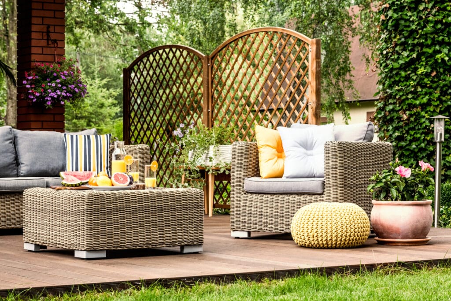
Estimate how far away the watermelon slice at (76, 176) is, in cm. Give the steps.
Edges: (60, 175), (95, 175)
True size ≈ 22.6 cm
Size in the image = 95 − 60 = 35 px
Focal length ≈ 1120 px
Depth = focal length × true size / size in the image = 1120 × 22.6 / 35 = 723.2 cm
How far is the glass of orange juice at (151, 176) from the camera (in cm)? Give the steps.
Edges: (149, 164), (149, 188)
True size ≈ 12.5 cm
Size in the image = 188 − 164 = 24 px
Depth = focal length × true size / size in the image = 1120 × 12.5 / 24 = 583.3 cm
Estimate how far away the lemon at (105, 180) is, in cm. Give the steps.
Edges: (96, 180), (111, 180)
True size ≈ 8.0 cm
Size in the image = 111 − 96 = 15 px
Depth = focal length × true size / size in the image = 1120 × 8.0 / 15 = 597.3 cm
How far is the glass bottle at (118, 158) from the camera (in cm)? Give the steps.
Edges: (118, 141), (118, 172)
True size ≈ 17.4 cm
Size in the image = 172 − 141 = 31 px
Depth = focal length × true size / size in the image = 1120 × 17.4 / 31 = 628.6 cm
